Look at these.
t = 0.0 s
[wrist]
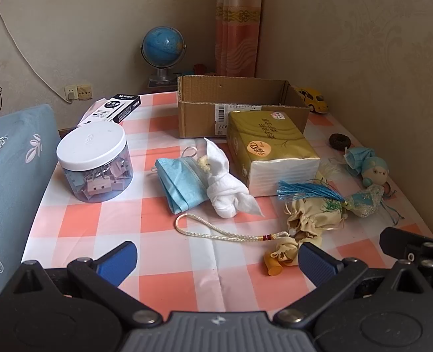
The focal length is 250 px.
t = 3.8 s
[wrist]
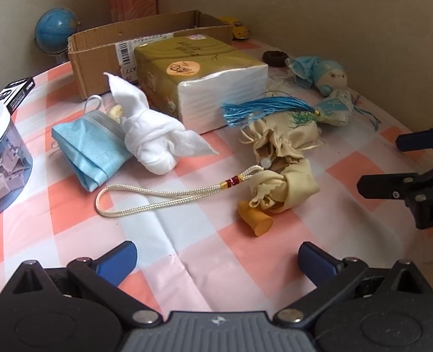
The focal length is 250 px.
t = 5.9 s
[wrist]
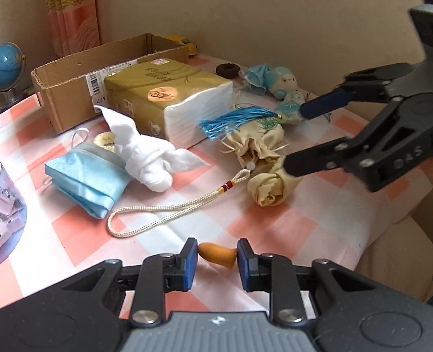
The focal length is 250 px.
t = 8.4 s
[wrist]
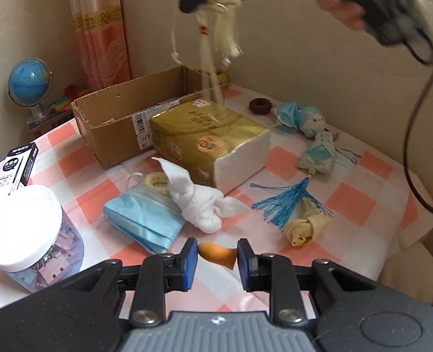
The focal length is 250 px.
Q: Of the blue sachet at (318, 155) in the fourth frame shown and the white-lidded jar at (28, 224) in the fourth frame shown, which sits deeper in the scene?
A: That's the blue sachet.
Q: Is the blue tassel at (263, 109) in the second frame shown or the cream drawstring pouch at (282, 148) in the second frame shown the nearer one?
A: It looks like the cream drawstring pouch is nearer.
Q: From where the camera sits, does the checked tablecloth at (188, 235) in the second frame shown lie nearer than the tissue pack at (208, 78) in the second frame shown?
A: Yes
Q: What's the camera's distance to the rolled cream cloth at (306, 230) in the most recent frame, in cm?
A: Maybe 22.2 cm.
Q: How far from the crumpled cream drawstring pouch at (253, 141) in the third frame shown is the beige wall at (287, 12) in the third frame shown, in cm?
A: They're about 29.7 cm apart.
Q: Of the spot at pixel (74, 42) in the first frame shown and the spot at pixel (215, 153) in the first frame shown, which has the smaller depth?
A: It's the spot at pixel (215, 153) in the first frame shown.
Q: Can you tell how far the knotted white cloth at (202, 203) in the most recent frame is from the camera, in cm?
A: 23.2 cm or so.
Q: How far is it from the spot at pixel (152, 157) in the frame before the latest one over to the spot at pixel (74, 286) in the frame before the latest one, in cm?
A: About 13.5 cm, straight-line.
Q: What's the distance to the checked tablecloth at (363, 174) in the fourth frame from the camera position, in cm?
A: It's about 31.3 cm away.
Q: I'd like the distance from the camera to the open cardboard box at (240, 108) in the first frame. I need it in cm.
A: 38.3 cm, roughly.
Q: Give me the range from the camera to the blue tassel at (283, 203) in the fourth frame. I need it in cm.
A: It's about 28.1 cm away.
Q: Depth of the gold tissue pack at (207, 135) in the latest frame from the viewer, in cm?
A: Maybe 27.8 cm.
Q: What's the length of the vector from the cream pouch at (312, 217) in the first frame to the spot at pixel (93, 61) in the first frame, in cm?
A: ~136.7 cm
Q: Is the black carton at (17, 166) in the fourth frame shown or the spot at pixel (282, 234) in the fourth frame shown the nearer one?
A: the spot at pixel (282, 234) in the fourth frame shown
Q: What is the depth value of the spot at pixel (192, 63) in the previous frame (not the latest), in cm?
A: I'd say 45.9 cm.
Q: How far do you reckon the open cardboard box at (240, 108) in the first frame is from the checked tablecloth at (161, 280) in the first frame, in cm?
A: Around 28.0 cm.
